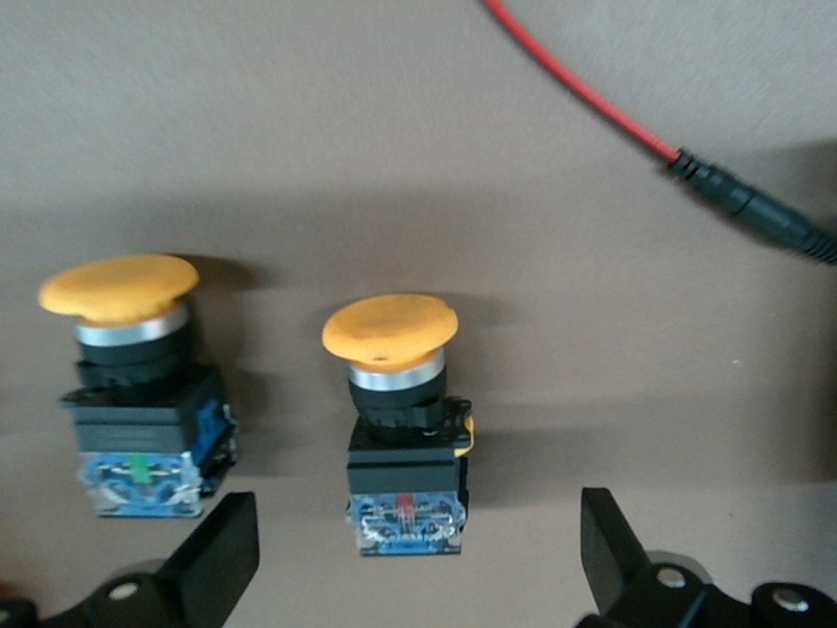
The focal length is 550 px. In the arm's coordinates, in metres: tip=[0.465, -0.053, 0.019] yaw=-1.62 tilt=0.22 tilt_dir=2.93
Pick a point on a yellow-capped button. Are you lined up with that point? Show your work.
Yellow-capped button: pixel (118, 292)
Going straight down, the gripper lands at: (423, 497)
Offset right in the picture ≈ -0.080 m
Offset up in the picture ≈ 0.067 m
Picture right, in the arm's axes = (cos(yaw), sin(yaw)) = (cos(-1.62), sin(-1.62)) = (-0.049, -0.999)
Picture up, in the arm's axes = (-sin(yaw), cos(yaw)) = (0.999, -0.049)
Move = offset right × picture right + offset up × picture up = -0.080 × (-0.049, -0.999) + 0.067 × (0.999, -0.049) = (0.071, 0.077) m
Target = tip + move = (0.465, -0.053) + (0.071, 0.077) = (0.536, 0.024) m
Length of the move = √(0.071² + 0.077²) = 0.105 m
Lined up (within 0.02 m)? 0.105 ≥ 0.02, so no
